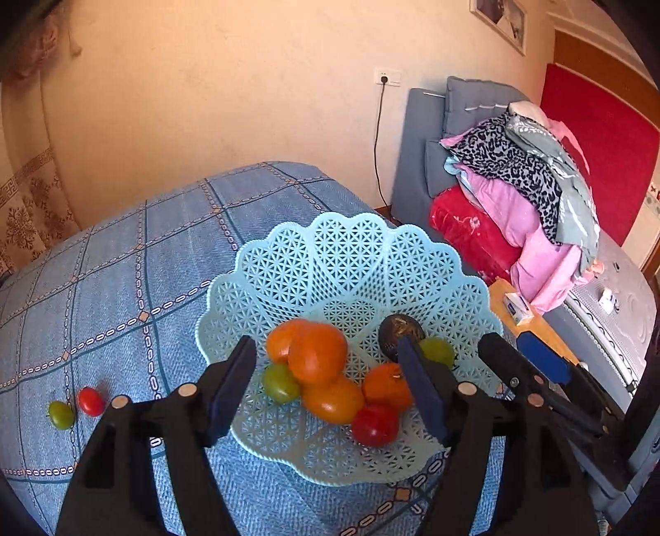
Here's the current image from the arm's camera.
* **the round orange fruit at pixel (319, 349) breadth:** 3.6 centimeters
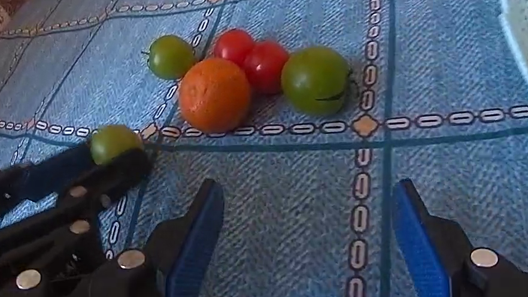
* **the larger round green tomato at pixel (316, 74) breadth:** 3.3 centimeters
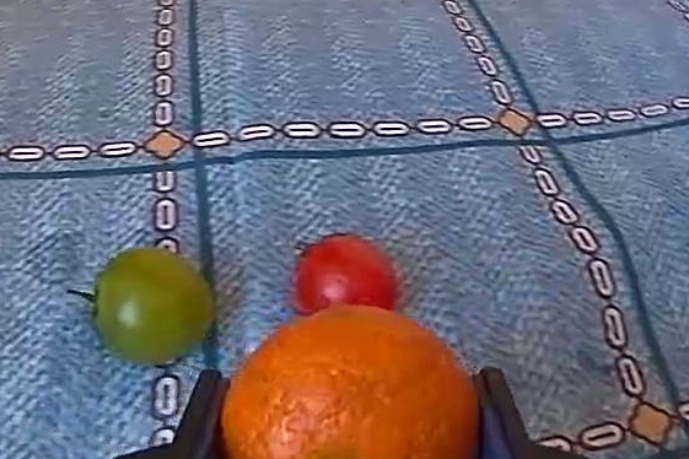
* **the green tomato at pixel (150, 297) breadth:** 3.0 centimeters
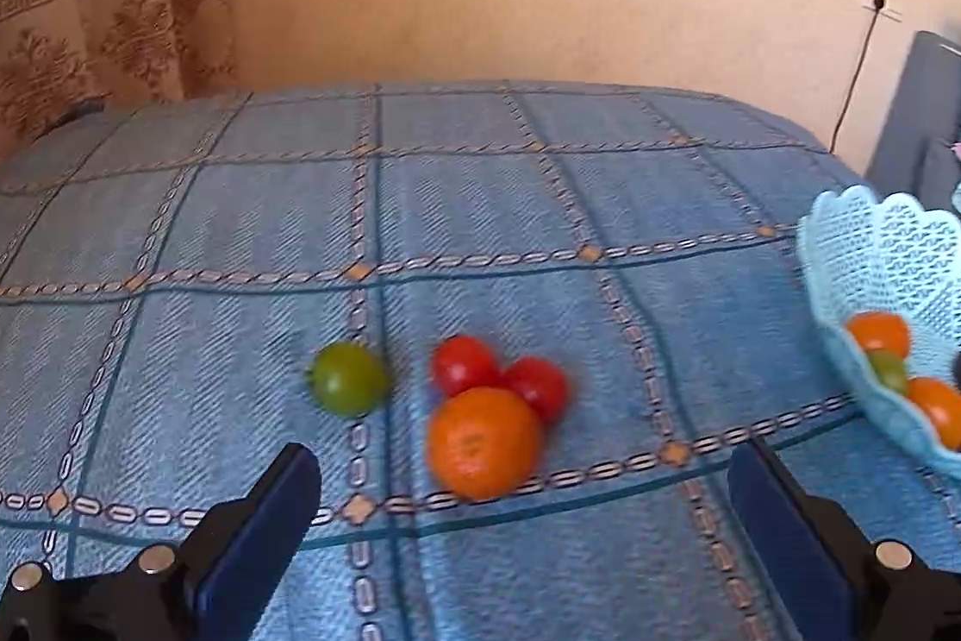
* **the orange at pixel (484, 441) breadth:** 3.9 centimeters
